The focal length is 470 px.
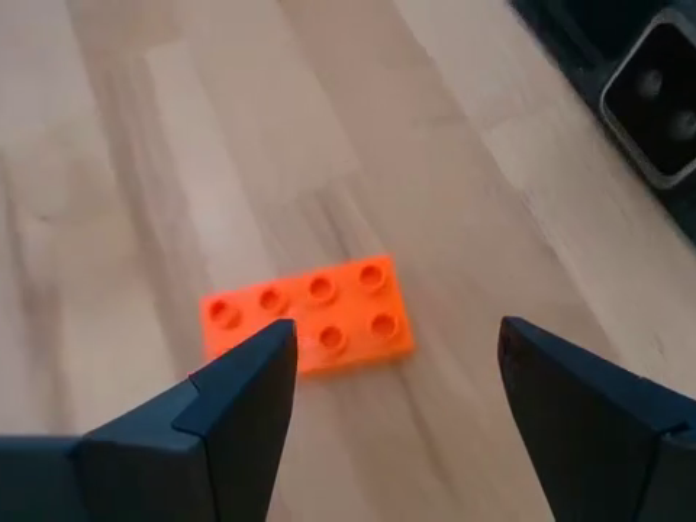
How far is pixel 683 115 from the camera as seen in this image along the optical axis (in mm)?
141

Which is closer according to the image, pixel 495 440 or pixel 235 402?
pixel 235 402

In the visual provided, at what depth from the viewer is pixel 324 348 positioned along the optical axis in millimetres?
151

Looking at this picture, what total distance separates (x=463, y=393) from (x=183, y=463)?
0.116 meters

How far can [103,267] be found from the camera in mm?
180

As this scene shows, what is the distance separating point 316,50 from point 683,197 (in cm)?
15.6

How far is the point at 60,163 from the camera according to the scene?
0.199m

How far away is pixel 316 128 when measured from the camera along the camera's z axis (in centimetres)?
19.4

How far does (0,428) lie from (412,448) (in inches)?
5.58

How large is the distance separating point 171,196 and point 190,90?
0.052 meters

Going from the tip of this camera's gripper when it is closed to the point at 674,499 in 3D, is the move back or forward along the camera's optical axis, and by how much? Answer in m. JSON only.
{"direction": "back", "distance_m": 0.055}

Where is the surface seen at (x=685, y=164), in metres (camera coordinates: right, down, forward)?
(0.108, -0.031, 0.148)

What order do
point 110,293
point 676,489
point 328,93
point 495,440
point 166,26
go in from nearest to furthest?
1. point 676,489
2. point 495,440
3. point 110,293
4. point 328,93
5. point 166,26

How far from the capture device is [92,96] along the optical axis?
0.210 meters

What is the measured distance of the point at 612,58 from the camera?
190 millimetres

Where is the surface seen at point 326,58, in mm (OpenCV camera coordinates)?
(-9, -89, 206)

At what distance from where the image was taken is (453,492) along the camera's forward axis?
142 mm

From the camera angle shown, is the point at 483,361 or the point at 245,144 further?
the point at 245,144

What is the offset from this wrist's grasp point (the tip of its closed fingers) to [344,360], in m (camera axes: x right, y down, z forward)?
(-0.012, 0.012, 0.040)

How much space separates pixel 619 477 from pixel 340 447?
9.9 cm

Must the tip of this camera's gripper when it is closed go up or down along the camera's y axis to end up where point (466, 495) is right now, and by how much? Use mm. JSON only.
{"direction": "down", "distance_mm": 51}

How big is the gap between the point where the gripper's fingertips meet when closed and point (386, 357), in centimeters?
4.4

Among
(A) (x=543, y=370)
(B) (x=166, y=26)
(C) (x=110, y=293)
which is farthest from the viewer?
(B) (x=166, y=26)

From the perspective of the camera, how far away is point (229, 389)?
0.071 meters

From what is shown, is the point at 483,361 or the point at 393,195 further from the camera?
the point at 393,195

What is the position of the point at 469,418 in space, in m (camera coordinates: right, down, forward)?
(0.039, 0.051, 0.149)

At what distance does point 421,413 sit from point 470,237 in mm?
65
